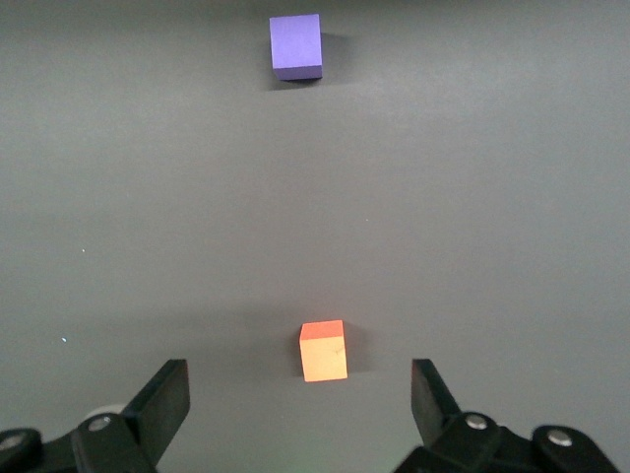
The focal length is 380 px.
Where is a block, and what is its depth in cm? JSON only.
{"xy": [296, 36], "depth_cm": 46.2}
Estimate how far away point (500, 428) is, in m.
0.10
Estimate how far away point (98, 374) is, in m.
0.61
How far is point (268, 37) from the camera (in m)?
0.52
